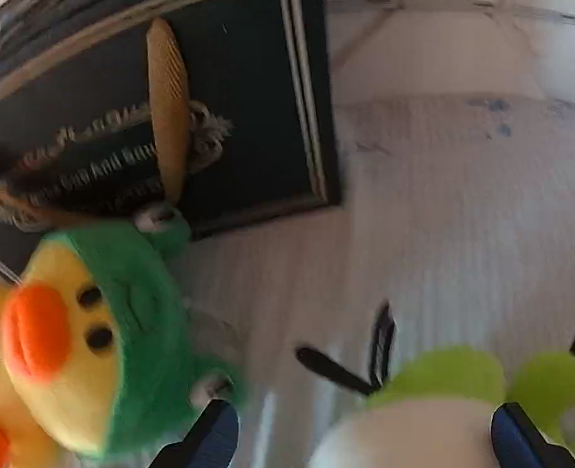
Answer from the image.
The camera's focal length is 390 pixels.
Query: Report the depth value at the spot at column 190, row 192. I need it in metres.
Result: Close to 0.219 metres.
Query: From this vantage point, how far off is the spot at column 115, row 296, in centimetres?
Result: About 15.1 centimetres.
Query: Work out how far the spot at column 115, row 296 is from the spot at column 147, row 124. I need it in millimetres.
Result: I get 81 millimetres.
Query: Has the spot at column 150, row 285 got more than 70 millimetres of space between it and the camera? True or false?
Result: True.
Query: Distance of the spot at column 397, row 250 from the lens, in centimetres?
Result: Depth: 22.6 centimetres.
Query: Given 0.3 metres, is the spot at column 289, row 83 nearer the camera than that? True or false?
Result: True.
